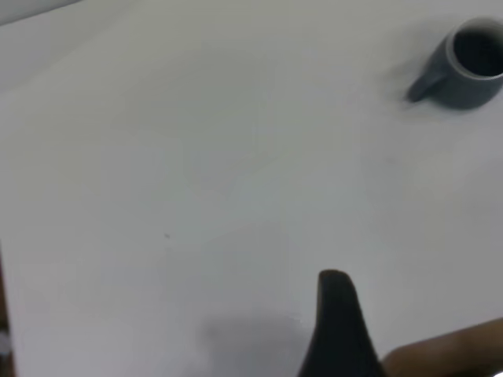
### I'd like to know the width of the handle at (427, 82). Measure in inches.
0.9 inches

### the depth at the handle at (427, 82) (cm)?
59.5 centimeters

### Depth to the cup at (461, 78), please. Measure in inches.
21.8 inches

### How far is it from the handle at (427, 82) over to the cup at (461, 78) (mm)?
49 millimeters

